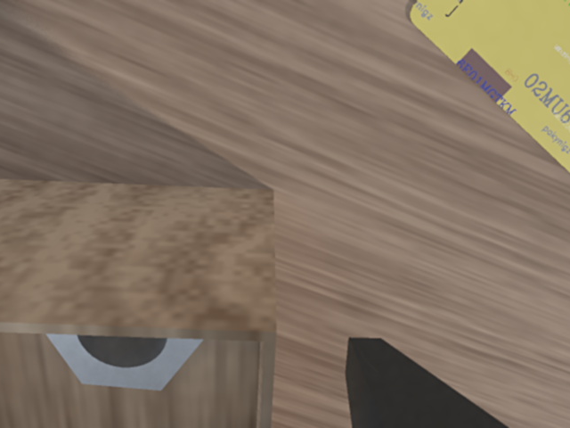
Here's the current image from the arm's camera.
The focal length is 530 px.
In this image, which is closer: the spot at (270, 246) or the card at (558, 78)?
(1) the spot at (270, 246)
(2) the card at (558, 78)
(1) the spot at (270, 246)
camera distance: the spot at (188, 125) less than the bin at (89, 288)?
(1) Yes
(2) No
(2) No
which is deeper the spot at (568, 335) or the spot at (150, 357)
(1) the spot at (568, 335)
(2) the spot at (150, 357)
(1) the spot at (568, 335)
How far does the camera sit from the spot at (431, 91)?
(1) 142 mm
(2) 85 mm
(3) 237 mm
(1) 142 mm
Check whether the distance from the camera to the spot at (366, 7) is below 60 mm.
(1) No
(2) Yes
(1) No
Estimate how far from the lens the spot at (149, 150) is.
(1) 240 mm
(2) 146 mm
(2) 146 mm
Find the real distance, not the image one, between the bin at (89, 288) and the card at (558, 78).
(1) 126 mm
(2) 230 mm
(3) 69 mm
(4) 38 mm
(1) 126 mm
